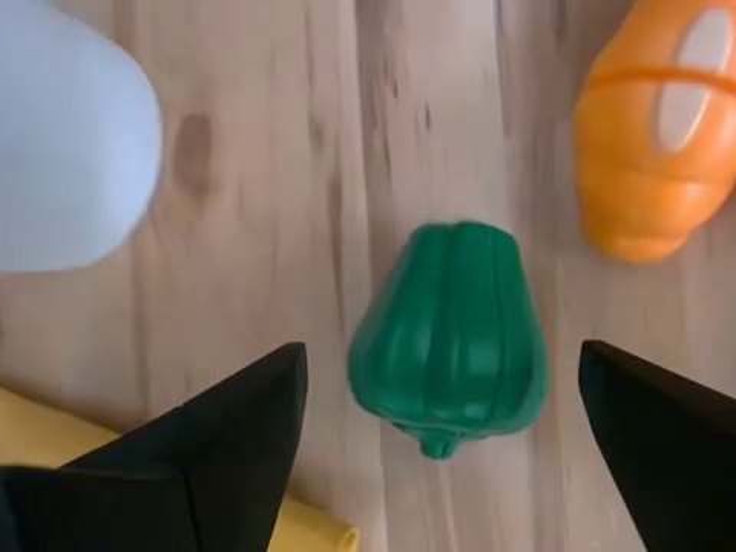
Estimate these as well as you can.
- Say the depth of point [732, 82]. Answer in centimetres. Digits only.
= 9.8
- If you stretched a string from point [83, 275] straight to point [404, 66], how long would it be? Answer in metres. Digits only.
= 0.143
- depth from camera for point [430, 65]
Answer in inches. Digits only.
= 6.1
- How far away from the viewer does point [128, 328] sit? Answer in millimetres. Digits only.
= 190
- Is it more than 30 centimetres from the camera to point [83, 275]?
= nope
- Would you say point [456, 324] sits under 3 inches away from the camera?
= nope
